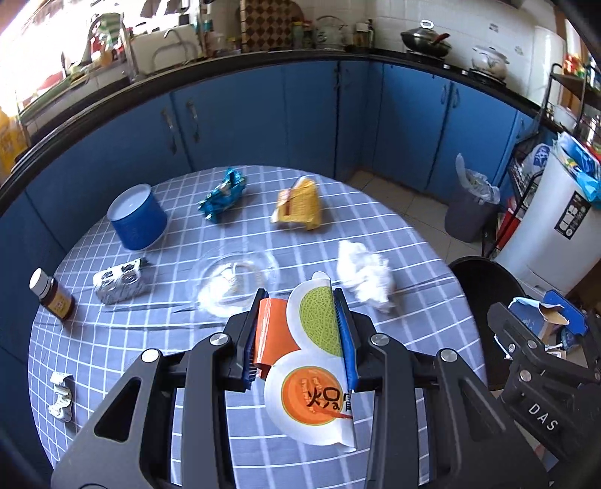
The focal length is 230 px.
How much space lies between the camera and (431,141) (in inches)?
40.89

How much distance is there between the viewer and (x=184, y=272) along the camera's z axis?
228mm

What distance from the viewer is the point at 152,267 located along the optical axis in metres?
0.232

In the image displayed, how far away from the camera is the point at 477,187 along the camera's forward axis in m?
0.857

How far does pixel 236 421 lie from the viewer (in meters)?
0.133

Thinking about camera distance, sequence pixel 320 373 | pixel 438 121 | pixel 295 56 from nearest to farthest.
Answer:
1. pixel 320 373
2. pixel 295 56
3. pixel 438 121

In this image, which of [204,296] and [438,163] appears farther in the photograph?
[438,163]

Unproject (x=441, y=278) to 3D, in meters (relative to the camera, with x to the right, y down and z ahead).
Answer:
(0.149, 0.038, 0.209)

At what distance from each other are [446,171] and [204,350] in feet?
4.628

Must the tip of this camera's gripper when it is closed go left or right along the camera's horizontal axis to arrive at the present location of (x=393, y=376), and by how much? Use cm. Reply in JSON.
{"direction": "right", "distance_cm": 2.9}

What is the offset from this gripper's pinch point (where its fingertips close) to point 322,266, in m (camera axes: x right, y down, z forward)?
(0.023, -0.011, 0.099)

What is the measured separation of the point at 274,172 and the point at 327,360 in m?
0.314

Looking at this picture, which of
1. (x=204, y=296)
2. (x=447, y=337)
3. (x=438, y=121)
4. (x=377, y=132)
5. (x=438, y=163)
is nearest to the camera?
(x=447, y=337)

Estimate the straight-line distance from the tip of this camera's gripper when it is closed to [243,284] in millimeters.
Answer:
103

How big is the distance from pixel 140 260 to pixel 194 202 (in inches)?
4.94

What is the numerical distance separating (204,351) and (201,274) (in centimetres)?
17.2

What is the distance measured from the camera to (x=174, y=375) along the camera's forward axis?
0.061 m

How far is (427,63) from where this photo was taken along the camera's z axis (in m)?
0.897

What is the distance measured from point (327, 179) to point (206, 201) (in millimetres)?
173

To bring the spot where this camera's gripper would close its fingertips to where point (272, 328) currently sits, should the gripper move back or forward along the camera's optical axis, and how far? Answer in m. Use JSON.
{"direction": "back", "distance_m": 0.047}

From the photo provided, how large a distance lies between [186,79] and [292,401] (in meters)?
0.581

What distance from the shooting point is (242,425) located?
0.131 metres

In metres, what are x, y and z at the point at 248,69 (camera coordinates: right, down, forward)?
(-0.139, -0.466, 0.492)

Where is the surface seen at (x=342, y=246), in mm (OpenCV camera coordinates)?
(41, 4, 222)

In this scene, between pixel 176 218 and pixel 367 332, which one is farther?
pixel 176 218

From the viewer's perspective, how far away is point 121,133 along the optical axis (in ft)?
1.064

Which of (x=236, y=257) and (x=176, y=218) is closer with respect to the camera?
(x=236, y=257)
